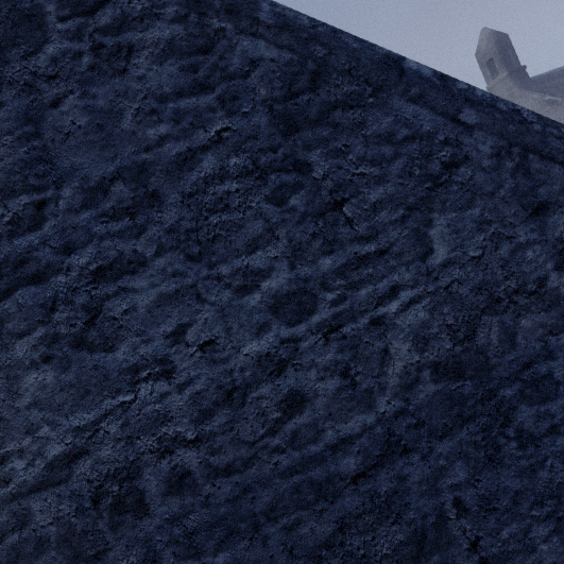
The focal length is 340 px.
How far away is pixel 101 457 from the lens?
5.41 feet

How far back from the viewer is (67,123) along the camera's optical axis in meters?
1.60

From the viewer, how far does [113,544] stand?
5.47 ft

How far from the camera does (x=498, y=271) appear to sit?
5.97ft

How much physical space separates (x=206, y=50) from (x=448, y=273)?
5.58ft

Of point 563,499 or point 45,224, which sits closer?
point 45,224

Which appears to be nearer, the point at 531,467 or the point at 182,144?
the point at 182,144

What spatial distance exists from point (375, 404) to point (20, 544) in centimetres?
178

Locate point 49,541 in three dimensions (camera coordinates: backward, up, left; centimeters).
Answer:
(-164, -119, 107)

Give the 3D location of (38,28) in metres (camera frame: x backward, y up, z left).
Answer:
(-1.58, 1.25, 1.20)

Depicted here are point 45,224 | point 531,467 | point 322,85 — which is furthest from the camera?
point 531,467

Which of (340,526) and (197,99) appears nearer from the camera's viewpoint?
(197,99)

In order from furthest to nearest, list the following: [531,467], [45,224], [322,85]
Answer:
[531,467], [322,85], [45,224]

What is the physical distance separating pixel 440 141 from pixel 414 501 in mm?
1867

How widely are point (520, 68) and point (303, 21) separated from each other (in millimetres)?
27091

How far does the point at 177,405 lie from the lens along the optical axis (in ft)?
5.50

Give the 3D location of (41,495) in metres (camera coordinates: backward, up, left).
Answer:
(-1.63, -0.98, 1.11)

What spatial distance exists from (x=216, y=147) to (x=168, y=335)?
37.9 inches

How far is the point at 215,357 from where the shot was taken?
1684mm

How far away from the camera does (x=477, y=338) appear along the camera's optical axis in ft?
5.96

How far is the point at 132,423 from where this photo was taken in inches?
65.2

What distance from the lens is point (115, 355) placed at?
1640 millimetres

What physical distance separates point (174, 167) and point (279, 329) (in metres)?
0.96
